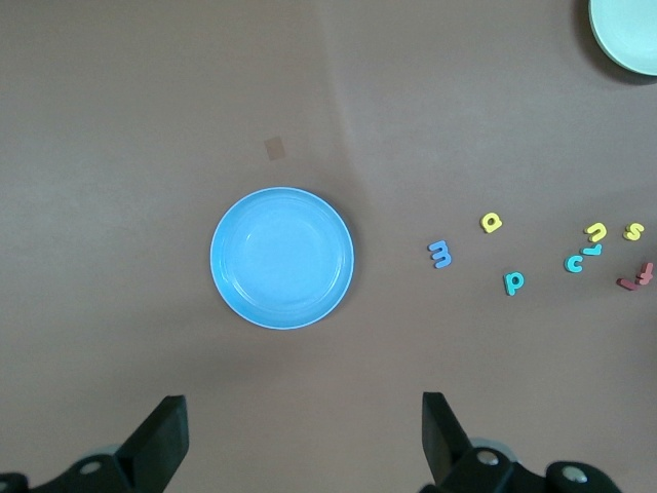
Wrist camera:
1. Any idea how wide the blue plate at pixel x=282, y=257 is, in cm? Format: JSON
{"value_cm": 20.0}
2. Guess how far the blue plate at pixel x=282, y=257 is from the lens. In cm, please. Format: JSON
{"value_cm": 56.8}
